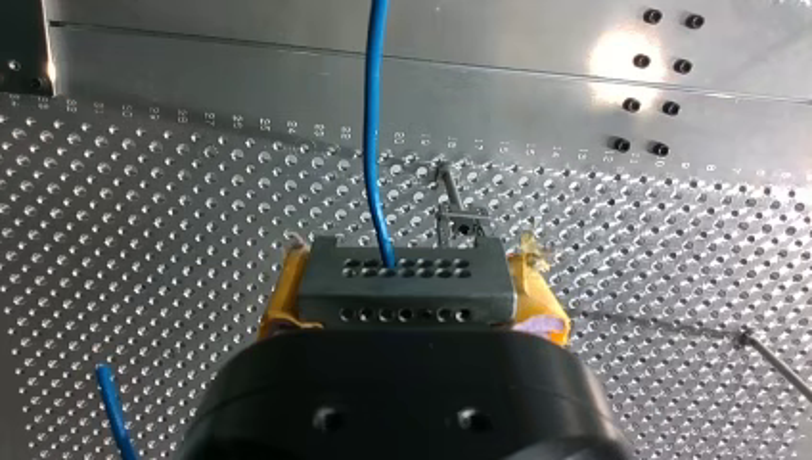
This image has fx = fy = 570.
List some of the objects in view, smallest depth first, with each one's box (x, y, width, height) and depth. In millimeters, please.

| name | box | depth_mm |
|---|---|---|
| metal clamp | [435, 163, 55, 84] | 324 |
| metal rod | [439, 163, 26, 48] | 437 |
| metal rod | [741, 332, 71, 70] | 488 |

